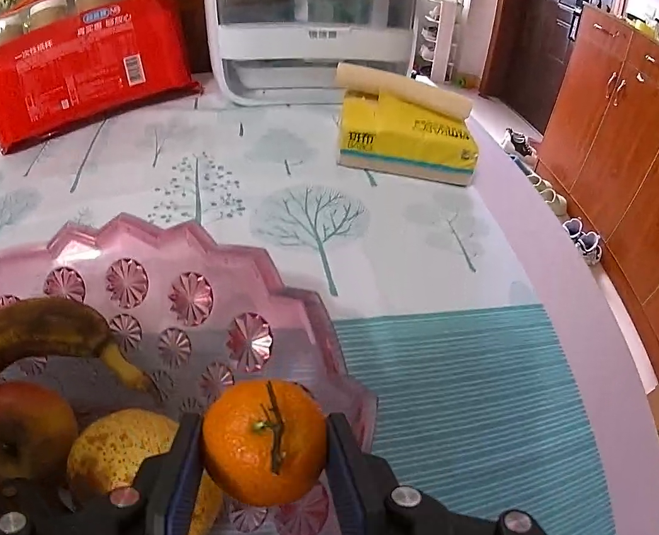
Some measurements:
1. Estimate the camera's range to the surface at 181,211. Answer in inches. A rough figure will do.
12
2. How far away from the viewer does the surface at 501,395 sit (inches)? A rough figure will do.
9
3. What depth does the camera see the surface at 237,517 at (inches)? A rough figure will do.
6
4. For this image, determine the depth of the surface at 294,220. Answer in inches. A rough figure will do.
12
5. Say the depth of the surface at 325,430. Answer in inches. A rough figure will do.
4
6. How much distance separates the camera from the surface at 103,223 (inches)? A rough figure will do.
12
